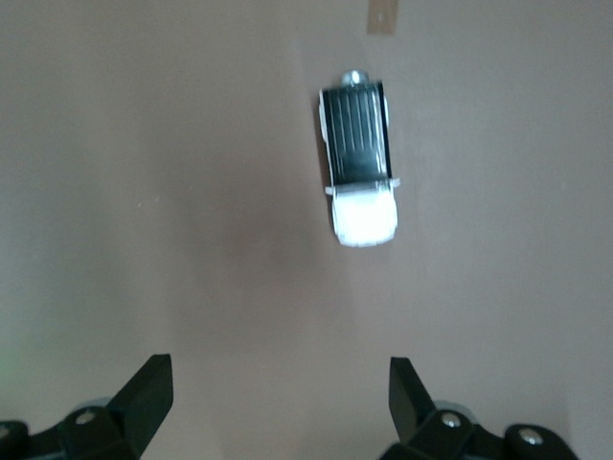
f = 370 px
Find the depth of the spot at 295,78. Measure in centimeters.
Around 30.6 centimeters
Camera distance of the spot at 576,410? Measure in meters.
Around 0.336 meters
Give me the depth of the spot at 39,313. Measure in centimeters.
Around 36.0 centimeters
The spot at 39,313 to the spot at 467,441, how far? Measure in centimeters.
Around 40.5 centimeters
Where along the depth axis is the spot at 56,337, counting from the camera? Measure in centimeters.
Around 36.3 centimeters
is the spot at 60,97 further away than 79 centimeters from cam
No
